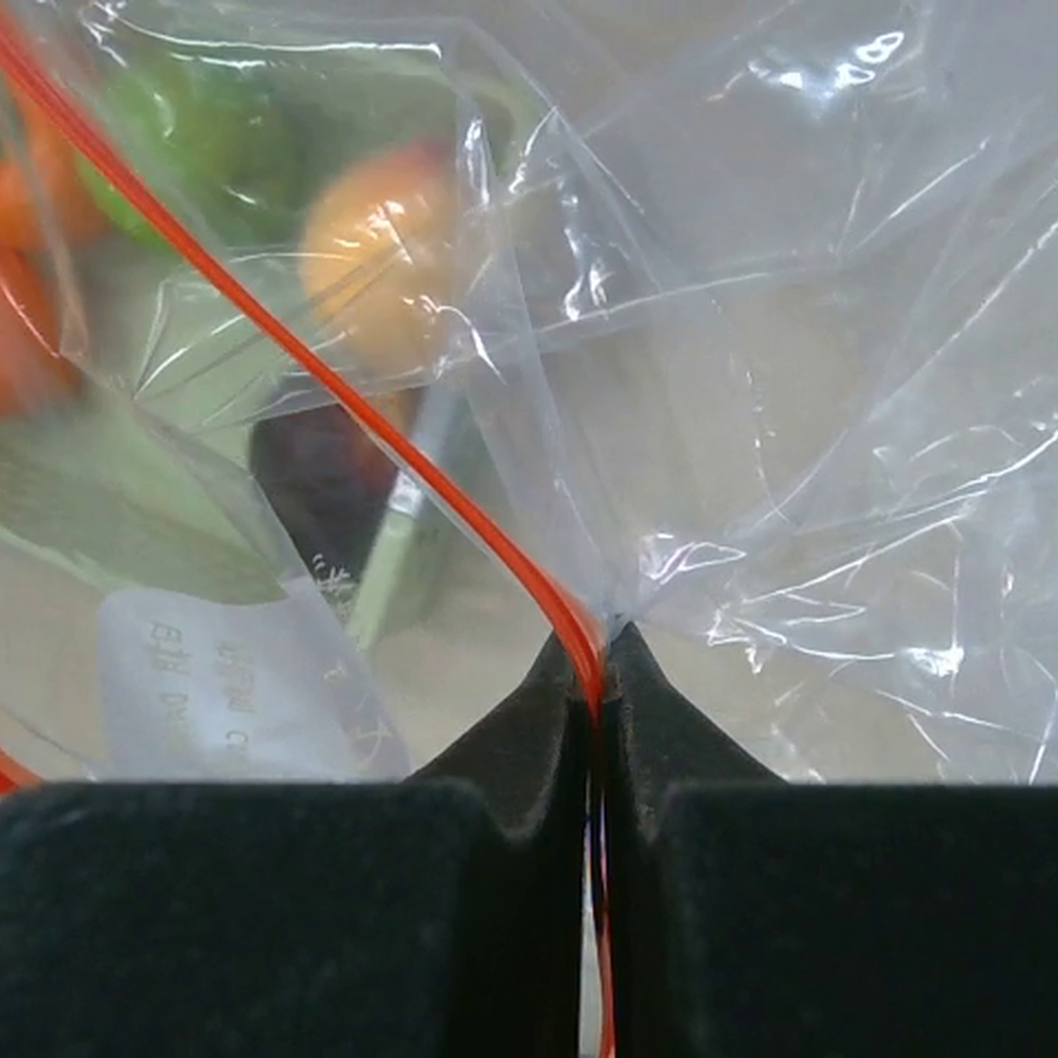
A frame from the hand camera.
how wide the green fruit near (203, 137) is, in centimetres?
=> approximately 6.1 centimetres
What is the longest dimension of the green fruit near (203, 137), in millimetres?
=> approximately 88 millimetres
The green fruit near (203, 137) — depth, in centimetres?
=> approximately 34.6 centimetres
